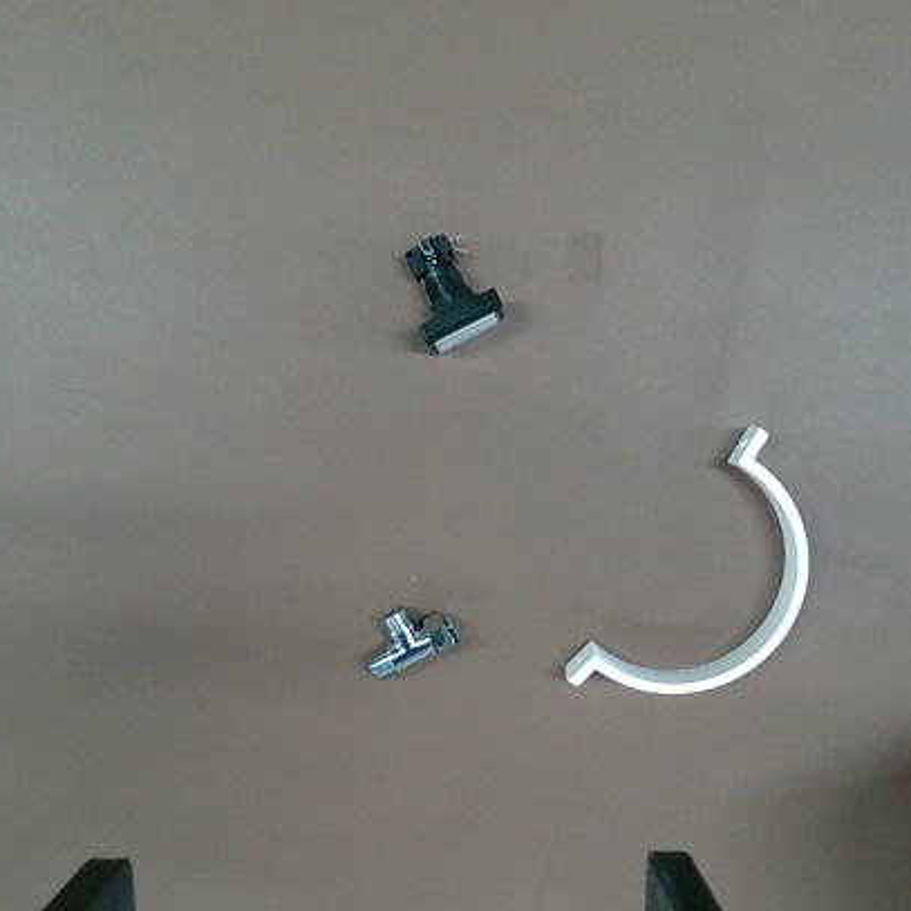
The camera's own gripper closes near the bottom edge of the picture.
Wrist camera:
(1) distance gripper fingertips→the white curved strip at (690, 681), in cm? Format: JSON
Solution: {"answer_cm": 42.0}
